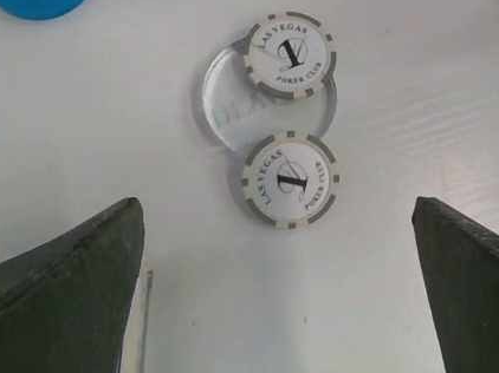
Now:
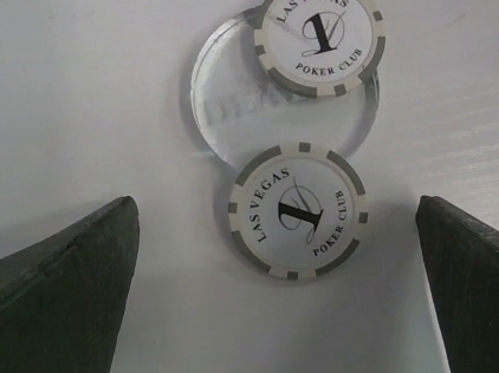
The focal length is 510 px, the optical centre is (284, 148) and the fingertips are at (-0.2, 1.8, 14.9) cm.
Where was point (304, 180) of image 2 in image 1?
[293, 156]
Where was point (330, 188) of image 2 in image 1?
[311, 160]
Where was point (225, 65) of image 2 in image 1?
[224, 83]
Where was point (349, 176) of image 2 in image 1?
[323, 150]
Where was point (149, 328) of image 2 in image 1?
[193, 275]
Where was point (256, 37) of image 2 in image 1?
[245, 60]
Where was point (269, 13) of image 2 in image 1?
[252, 43]
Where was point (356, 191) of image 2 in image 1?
[329, 161]
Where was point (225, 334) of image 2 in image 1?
[249, 272]
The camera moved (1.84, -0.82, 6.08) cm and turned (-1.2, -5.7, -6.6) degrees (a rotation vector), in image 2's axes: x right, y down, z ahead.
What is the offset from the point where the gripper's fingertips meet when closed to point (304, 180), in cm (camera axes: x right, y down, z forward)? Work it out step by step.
Same point in image 1: (293, 156)
Lens distortion: small
Corrected for the turn = (293, 156) rotated by (1.2, 5.7, 6.6) degrees = (344, 149)
Shift in x = 344 - 304 = 40 px
Pixels from centre = 344 - 284 = 60 px
Depth = (focal length * move right - pixels from centre * move ahead) / shift = (510 * 1.84 - 60 * 6.08) / 40 = (938.4 - 364.8) / 40 = 573.6 / 40 = 14.3 cm
Right of the camera = (x - centre x) * depth / focal length = (304 - 284) * 14.3 / 510 = 0.6 cm
Down from the camera = (y - centre y) * depth / focal length = (180 - 148) * 14.3 / 510 = 0.9 cm
From the fingertips = (right, down, depth) - fingertips = (0.6, 0.9, 14.3) - (-0.2, 1.8, 14.9) = (0.8, -0.9, -0.6) cm
Between the fingers? maybe
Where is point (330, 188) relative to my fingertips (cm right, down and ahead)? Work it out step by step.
Same point in image 1: (311, 160)
Lens distortion: small
Corrected for the turn = (311, 160) rotated by (1.2, 5.7, 6.6) degrees = (361, 155)
Shift in y = 155 - 188 = -33 px
Pixels from centre = 155 - 148 = 7 px
Depth = (focal length * move down - pixels from centre * move ahead) / shift = (510 * (-0.82) - 7 * 6.08) / (-33) = (-418.2 - 42.56) / (-33) = -460.76 / (-33) = 14.0 cm
Right of the camera = (x - centre x) * depth / focal length = (330 - 284) * 14.0 / 510 = 1.3 cm
Down from the camera = (y - centre y) * depth / focal length = (188 - 148) * 14.0 / 510 = 1.1 cm
From the fingertips = (right, down, depth) - fingertips = (1.3, 1.1, 14.0) - (-0.2, 1.8, 14.9) = (1.5, -0.7, -0.9) cm
Between the fingers? maybe
